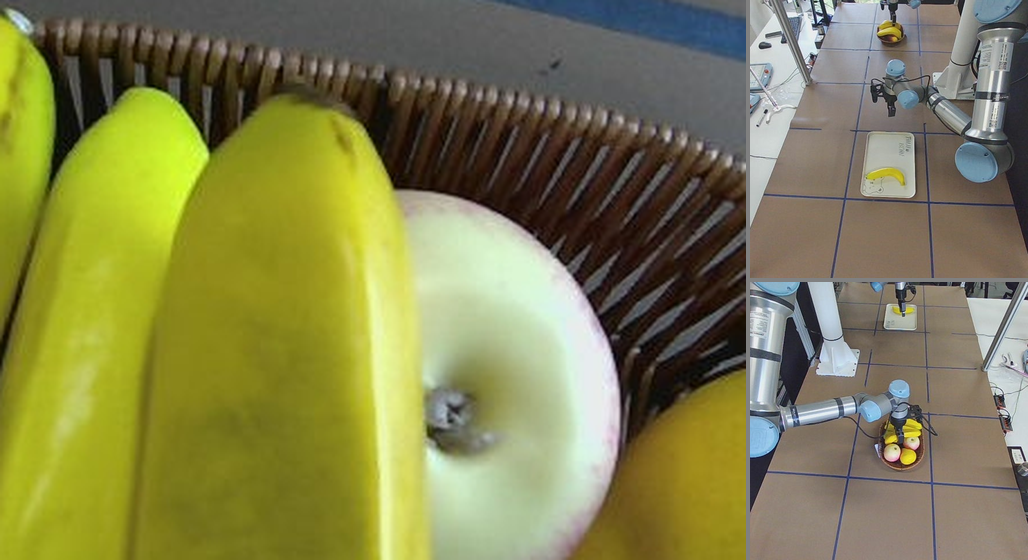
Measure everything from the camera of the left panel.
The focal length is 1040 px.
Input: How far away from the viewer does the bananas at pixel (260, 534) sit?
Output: roughly 5.0 inches
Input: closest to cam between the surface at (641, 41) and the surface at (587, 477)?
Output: the surface at (587, 477)
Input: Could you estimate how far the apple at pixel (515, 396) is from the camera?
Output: roughly 6.7 inches
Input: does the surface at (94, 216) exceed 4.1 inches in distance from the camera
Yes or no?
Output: yes
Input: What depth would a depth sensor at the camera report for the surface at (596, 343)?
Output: roughly 7.0 inches
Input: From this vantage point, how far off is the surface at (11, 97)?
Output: roughly 6.5 inches
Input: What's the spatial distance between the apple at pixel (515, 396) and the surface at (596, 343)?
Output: roughly 0.7 inches
